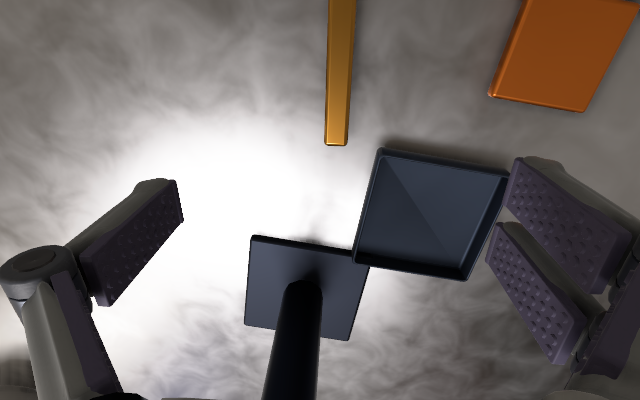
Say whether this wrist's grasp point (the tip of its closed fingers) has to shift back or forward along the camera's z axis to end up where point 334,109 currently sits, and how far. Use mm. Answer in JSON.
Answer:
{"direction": "forward", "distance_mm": 168}

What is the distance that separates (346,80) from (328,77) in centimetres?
1.5

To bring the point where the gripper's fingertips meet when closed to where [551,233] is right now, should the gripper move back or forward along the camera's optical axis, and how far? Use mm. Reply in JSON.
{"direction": "back", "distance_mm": 33}

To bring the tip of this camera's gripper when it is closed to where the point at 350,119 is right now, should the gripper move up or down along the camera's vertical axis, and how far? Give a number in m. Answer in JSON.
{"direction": "up", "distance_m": 0.078}

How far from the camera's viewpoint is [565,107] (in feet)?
0.964

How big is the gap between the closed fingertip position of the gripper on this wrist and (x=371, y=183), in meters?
0.205

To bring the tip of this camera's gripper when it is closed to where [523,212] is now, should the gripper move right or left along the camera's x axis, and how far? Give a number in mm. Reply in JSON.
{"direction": "right", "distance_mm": 59}

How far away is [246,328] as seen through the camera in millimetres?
461

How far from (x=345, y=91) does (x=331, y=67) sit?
0.074 feet

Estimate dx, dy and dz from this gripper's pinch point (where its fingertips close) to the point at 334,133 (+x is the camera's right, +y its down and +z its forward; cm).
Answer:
(0.7, -6.2, 17.8)

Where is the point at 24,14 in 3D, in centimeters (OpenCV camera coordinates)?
(-25.5, -16.0, 29.5)

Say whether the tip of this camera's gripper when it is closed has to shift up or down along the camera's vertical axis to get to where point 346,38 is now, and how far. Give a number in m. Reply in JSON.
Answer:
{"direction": "up", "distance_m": 0.131}

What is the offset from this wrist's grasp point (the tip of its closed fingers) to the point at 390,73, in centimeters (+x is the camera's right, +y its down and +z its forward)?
(5.6, -11.4, 17.1)

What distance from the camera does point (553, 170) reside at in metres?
0.104

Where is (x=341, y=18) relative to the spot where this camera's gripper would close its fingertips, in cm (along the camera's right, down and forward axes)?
(1.1, -14.3, 13.5)

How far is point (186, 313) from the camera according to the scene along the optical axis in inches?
17.87

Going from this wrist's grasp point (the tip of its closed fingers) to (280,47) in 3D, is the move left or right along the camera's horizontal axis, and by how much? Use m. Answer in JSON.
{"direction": "left", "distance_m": 0.040}

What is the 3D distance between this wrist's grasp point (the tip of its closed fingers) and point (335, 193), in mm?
229

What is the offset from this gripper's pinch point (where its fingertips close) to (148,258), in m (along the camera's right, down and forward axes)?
(-0.062, 0.017, -0.019)

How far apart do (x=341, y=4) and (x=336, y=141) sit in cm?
10.9
